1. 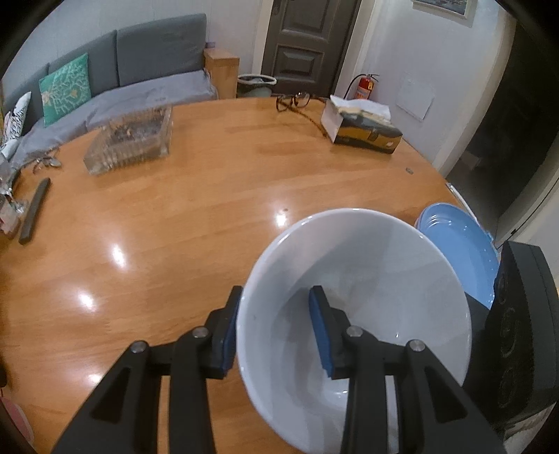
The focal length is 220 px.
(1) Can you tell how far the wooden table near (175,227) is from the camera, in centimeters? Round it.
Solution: 22 cm
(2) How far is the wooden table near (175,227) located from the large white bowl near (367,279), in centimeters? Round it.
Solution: 20 cm
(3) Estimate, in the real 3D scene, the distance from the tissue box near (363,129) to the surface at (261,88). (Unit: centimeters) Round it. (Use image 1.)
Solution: 110 cm
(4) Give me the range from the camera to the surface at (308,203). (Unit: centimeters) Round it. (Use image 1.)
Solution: 27 cm
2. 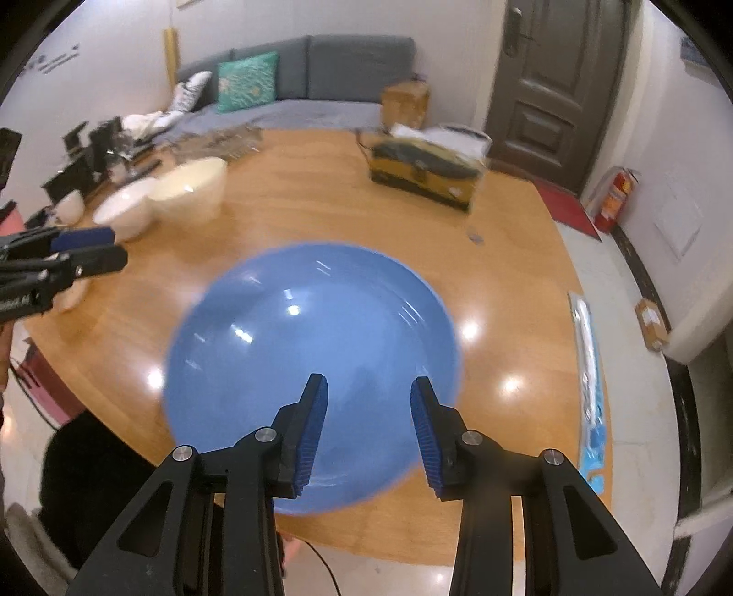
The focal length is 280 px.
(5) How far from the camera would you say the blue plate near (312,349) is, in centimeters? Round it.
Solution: 21 cm
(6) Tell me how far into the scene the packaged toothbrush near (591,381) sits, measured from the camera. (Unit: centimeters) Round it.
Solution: 21 cm
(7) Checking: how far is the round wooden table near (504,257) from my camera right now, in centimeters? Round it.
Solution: 31 cm
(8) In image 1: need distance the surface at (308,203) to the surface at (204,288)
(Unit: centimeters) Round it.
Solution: 17 cm
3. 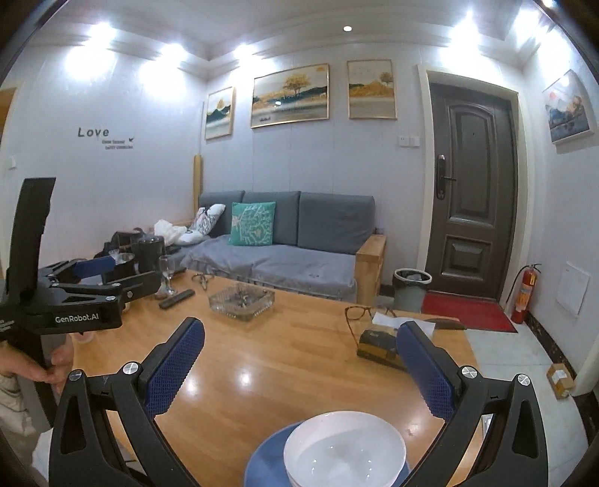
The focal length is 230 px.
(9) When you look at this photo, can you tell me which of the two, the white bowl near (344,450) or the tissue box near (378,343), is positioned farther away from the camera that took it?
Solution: The tissue box
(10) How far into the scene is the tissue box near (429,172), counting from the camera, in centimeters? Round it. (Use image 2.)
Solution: 35 cm
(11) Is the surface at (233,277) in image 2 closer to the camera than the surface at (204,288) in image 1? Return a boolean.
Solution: False
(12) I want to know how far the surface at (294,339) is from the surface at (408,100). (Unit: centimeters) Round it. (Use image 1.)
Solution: 202 cm
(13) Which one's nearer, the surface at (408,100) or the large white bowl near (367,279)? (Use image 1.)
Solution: The large white bowl near (367,279)
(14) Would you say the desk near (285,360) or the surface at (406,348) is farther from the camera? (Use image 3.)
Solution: The desk near (285,360)
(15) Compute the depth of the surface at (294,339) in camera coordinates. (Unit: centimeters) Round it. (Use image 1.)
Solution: 12 cm
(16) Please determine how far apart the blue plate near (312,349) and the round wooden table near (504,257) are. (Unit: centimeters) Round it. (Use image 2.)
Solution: 25 cm
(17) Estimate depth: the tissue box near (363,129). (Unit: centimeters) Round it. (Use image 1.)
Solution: 35 cm
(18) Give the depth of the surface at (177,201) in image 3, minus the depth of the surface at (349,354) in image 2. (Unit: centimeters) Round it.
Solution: 201 cm
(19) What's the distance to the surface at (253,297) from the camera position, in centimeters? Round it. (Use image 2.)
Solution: 23 cm
